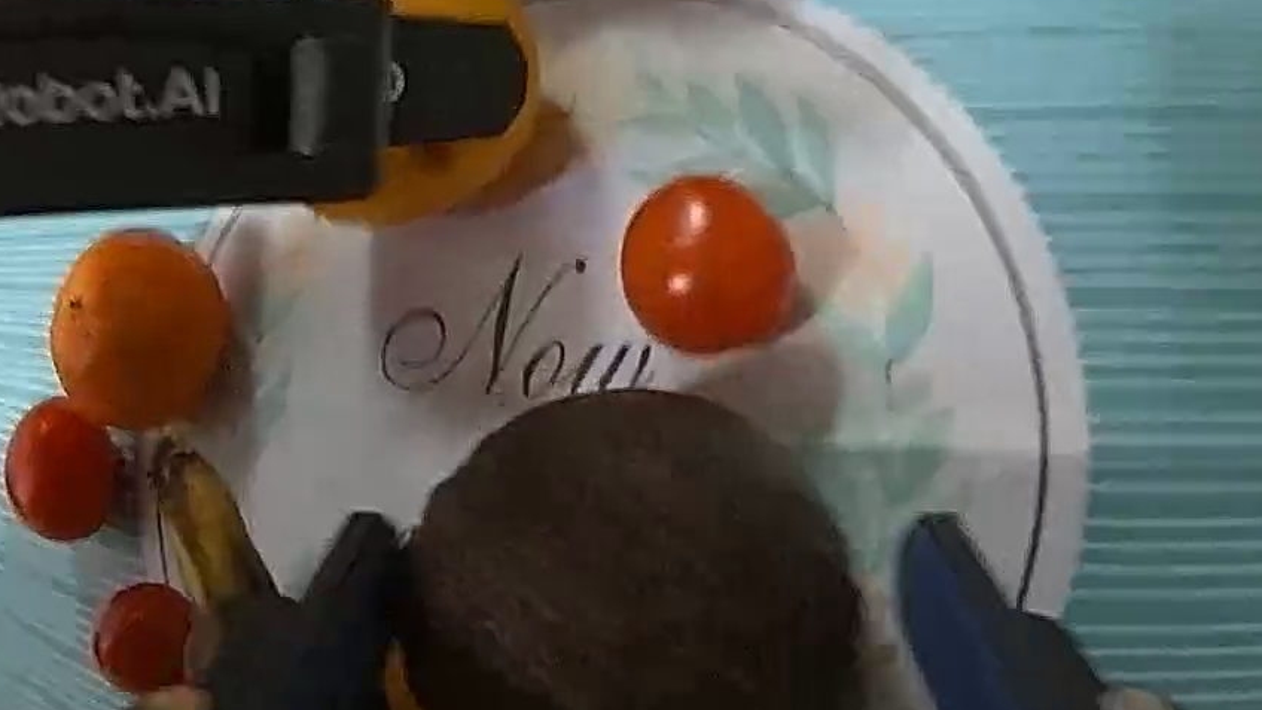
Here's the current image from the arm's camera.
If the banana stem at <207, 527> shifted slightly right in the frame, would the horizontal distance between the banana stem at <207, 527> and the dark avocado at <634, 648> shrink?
yes
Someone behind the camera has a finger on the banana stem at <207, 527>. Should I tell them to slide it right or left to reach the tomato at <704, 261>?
right
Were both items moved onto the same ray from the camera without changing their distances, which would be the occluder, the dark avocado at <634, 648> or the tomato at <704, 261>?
the dark avocado
